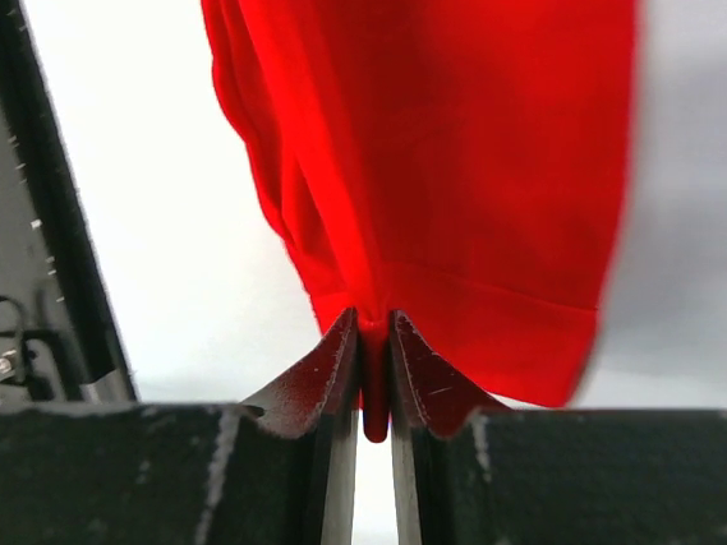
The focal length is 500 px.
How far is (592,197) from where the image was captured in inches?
6.58

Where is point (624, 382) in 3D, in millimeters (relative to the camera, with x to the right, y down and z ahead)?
(98, 41, 185)

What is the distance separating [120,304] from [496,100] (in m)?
0.224

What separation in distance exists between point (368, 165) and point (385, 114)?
0.019m

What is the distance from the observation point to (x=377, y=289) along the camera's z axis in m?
0.140

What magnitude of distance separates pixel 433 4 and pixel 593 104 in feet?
0.207

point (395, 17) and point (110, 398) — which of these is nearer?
point (395, 17)

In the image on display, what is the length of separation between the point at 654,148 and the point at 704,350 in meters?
0.073

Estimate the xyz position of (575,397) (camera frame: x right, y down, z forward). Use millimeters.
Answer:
(83, 49, 193)

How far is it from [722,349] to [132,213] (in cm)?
26.2

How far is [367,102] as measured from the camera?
0.591ft

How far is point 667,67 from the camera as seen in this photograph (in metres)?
0.150

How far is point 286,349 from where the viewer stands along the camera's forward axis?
0.243 meters

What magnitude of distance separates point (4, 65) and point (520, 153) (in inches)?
10.42

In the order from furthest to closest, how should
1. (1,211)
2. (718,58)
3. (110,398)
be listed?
(110,398) → (1,211) → (718,58)

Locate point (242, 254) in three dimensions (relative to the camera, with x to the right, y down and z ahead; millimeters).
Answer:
(-57, -8, 235)

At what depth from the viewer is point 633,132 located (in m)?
0.158

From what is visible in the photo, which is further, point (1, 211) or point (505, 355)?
point (1, 211)

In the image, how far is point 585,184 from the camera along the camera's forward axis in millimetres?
167

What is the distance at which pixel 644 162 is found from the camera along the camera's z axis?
0.160 m

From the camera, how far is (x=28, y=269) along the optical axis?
29.5 cm

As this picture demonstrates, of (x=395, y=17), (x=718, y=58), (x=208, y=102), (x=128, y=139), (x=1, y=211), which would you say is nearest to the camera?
(x=718, y=58)
